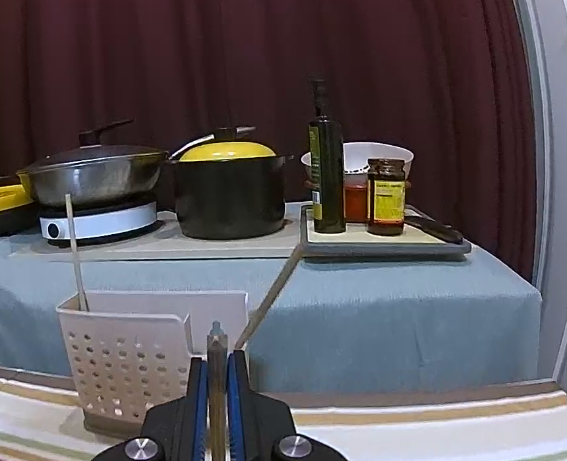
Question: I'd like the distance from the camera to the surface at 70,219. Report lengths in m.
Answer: 0.397 m

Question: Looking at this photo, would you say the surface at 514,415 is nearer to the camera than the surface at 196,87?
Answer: yes

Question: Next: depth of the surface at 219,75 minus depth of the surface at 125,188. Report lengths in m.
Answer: 0.335 m

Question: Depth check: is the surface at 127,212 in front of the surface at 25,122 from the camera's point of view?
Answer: yes

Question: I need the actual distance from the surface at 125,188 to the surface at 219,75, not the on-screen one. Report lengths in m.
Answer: 0.502 m

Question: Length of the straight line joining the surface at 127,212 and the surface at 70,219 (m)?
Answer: 0.345 m

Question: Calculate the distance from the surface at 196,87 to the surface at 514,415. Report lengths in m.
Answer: 1.068 m

